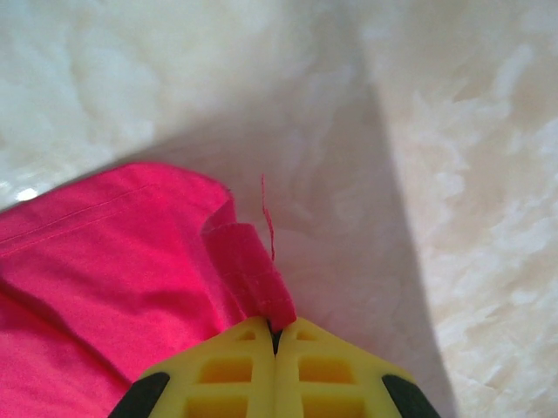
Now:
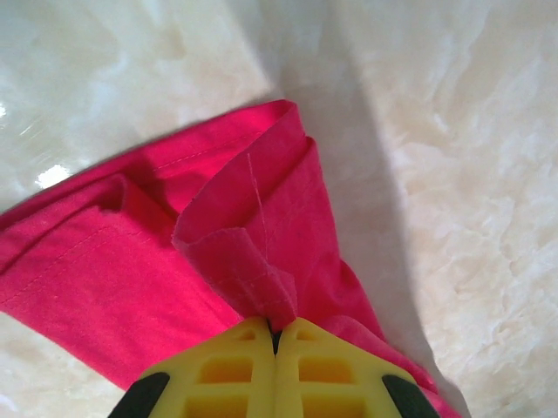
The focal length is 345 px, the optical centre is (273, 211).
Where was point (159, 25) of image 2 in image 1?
out of view
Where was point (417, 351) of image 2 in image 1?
out of view
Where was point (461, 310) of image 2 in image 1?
hidden
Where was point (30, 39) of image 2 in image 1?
out of view
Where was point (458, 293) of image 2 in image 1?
hidden
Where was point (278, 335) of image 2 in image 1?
on the gripper
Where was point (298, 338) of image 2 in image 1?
on the gripper
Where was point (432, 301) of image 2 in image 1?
hidden
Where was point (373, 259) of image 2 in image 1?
hidden
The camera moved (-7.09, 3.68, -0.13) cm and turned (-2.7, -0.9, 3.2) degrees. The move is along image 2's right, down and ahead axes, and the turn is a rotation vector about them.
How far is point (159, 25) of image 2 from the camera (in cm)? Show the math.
Same point in image 1: out of view, so can't triangulate
Depth ≈ 13.1 cm
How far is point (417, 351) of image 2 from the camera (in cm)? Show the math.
Same point in image 1: out of view, so can't triangulate
Depth ≈ 28.7 cm
